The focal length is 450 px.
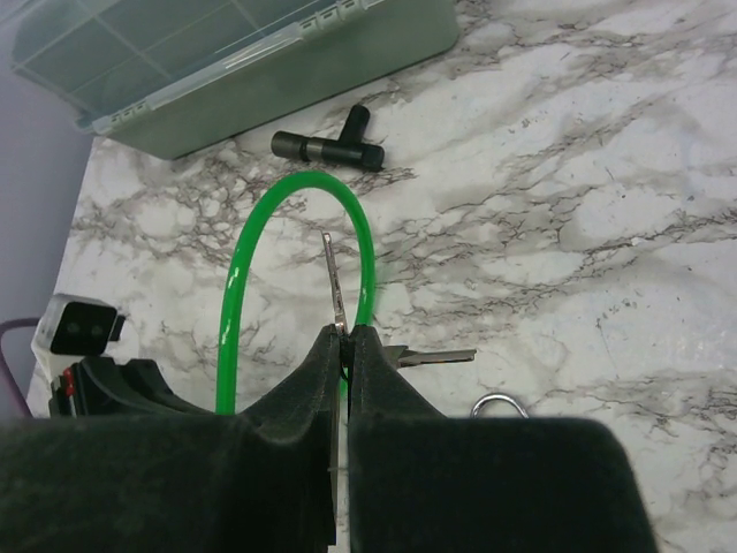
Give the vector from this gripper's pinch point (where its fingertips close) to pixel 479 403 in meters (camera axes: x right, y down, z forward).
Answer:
(0.087, 0.074, 0.190)

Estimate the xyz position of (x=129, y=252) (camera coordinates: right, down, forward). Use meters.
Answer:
(-0.317, -0.035, 0.586)

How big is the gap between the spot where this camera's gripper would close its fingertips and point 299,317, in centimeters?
29.8

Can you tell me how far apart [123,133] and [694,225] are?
1.801 ft

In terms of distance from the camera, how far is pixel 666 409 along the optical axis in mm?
292

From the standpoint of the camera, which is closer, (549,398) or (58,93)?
(549,398)

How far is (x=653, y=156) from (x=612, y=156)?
2.8 centimetres

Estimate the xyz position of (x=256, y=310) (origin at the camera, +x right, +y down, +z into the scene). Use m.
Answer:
(-0.120, 0.032, 0.467)

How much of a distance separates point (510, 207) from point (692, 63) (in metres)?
0.166

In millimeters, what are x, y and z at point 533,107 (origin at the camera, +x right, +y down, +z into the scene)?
(137, -146, 381)

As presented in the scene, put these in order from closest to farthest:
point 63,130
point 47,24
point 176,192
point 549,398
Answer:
point 549,398 → point 47,24 → point 176,192 → point 63,130

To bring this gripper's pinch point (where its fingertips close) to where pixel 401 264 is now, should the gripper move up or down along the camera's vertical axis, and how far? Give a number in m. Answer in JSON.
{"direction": "up", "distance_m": 0.033}

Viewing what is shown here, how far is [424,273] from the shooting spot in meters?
0.391

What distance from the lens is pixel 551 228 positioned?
0.351 metres

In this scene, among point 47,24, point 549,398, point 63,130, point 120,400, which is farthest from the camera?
point 63,130

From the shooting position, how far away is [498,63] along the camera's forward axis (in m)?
0.405

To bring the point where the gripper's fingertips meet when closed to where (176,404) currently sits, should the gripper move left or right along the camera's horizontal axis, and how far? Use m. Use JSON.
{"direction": "left", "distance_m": 0.126}

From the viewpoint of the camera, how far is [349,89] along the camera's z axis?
47.6 cm

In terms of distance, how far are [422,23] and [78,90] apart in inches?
13.39

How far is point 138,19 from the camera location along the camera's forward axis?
14.42 inches

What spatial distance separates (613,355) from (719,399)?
0.209 feet

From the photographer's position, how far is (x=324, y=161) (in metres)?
0.449

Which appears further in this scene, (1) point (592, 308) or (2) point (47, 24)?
(2) point (47, 24)

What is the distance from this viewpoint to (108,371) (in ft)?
1.026

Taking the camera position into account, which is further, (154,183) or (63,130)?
(63,130)

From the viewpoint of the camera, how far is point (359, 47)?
0.405 metres

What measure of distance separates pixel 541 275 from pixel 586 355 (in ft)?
0.219
